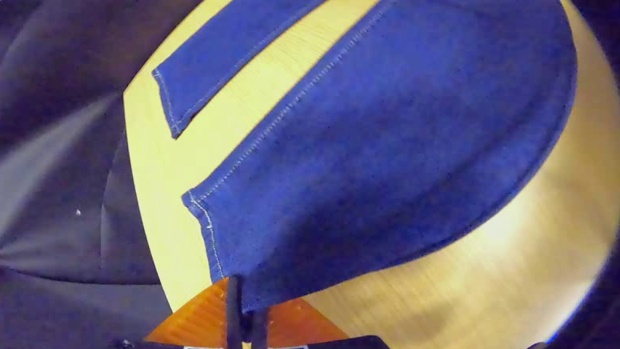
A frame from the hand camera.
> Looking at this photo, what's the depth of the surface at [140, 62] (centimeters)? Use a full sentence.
The camera sees the surface at [140, 62] at a depth of 37.2 cm.
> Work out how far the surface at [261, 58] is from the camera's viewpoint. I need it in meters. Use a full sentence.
The surface at [261, 58] appears at a camera distance of 0.222 m.
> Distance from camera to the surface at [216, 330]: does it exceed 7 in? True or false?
False.
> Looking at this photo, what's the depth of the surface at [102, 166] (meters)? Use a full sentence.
The depth of the surface at [102, 166] is 0.412 m.
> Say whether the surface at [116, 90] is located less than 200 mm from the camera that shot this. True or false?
False.
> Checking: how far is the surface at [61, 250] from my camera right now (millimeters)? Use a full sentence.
Measured from the camera, the surface at [61, 250] is 309 mm away.
